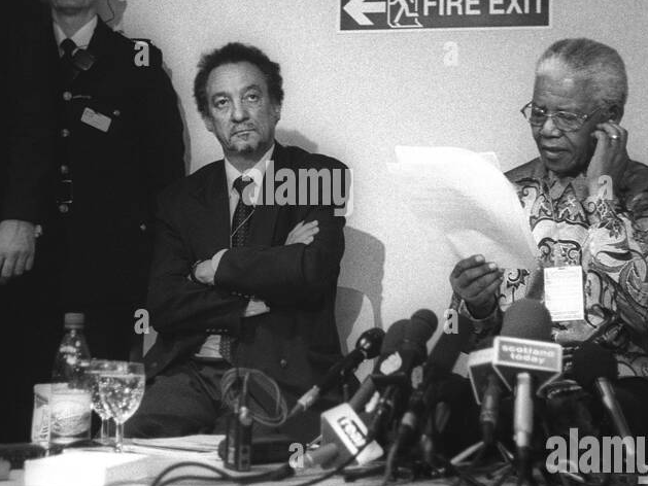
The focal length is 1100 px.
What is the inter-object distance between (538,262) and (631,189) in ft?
2.55

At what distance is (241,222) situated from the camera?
3038 millimetres

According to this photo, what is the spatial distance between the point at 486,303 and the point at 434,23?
126cm

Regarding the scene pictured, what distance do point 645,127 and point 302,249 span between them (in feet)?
3.58

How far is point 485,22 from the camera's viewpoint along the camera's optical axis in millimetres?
3282

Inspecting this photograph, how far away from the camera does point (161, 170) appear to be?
3310 millimetres

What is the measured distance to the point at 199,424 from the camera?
2678 mm

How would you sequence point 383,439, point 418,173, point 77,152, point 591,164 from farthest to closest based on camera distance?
point 77,152 → point 591,164 → point 418,173 → point 383,439

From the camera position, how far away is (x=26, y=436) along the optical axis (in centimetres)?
319

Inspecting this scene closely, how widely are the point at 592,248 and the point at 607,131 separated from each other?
34 cm

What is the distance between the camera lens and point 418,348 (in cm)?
156

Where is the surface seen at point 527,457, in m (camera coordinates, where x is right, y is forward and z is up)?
(0.26, 1.44, -0.28)

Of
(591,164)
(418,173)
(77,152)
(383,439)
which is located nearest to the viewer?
(383,439)

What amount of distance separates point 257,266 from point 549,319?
1.22m

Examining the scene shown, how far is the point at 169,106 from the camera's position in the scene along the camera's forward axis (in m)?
3.33

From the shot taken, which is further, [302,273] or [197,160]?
[197,160]

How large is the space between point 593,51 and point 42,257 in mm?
1640

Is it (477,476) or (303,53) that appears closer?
(477,476)

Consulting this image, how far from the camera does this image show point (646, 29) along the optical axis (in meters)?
3.19

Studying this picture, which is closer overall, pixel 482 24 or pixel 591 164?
pixel 591 164

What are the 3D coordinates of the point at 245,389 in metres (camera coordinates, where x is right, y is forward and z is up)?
(-0.12, 1.68, -0.22)

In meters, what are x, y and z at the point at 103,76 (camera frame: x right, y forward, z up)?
(-0.65, 3.22, 0.49)

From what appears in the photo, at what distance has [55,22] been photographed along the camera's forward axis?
3261 millimetres
